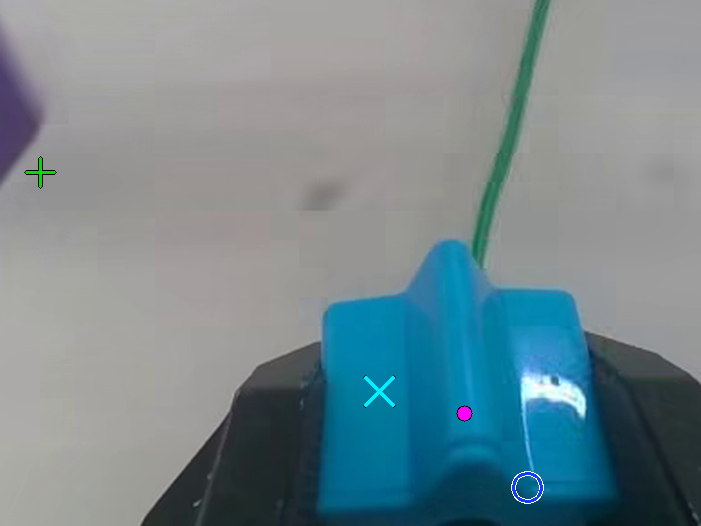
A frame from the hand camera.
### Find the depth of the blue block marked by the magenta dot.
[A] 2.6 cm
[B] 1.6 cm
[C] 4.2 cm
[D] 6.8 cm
[D] 6.8 cm

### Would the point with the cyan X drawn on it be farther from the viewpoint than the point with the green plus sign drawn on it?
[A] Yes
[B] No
[B] No

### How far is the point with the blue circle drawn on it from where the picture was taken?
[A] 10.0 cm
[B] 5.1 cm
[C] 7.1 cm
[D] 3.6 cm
[C] 7.1 cm

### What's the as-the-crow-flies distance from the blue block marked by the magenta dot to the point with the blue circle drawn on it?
1.1 cm

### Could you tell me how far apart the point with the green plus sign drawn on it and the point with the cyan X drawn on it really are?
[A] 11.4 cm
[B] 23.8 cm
[A] 11.4 cm

